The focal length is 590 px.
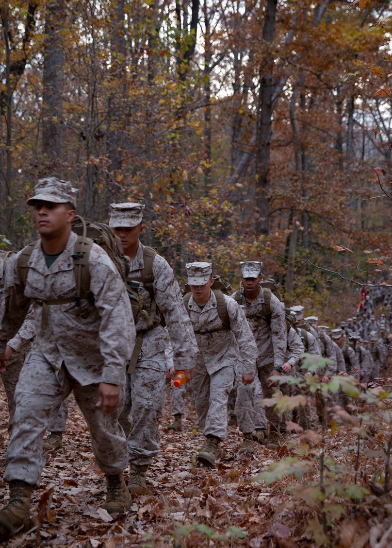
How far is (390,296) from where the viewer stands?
3524 cm

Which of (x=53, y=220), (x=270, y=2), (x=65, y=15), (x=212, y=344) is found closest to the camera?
(x=53, y=220)

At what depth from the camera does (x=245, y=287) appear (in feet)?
30.5

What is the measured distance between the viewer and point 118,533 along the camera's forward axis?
4.42 metres

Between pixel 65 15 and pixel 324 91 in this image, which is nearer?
pixel 65 15

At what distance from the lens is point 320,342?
1488 centimetres

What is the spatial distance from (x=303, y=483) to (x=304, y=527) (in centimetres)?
55

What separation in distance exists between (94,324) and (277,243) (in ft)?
54.9

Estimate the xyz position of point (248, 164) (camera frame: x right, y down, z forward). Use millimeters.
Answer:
(2097, -4398, 23478)

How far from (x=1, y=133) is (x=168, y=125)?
4.01m

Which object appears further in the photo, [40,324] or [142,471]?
[142,471]

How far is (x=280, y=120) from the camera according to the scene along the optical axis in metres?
29.1

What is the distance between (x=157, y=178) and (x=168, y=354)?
368 inches

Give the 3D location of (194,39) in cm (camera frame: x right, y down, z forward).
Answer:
(-3, -594, 1499)

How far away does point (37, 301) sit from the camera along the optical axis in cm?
470

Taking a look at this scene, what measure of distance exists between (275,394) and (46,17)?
1272 centimetres

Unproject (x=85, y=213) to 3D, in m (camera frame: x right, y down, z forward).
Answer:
(-2.49, -1.36, 13.42)

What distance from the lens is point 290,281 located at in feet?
79.7

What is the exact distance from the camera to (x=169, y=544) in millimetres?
3945

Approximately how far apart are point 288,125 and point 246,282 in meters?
23.8

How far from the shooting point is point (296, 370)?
12.3 metres

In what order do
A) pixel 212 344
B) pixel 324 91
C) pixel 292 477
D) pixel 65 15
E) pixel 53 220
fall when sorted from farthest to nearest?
pixel 324 91, pixel 65 15, pixel 212 344, pixel 292 477, pixel 53 220
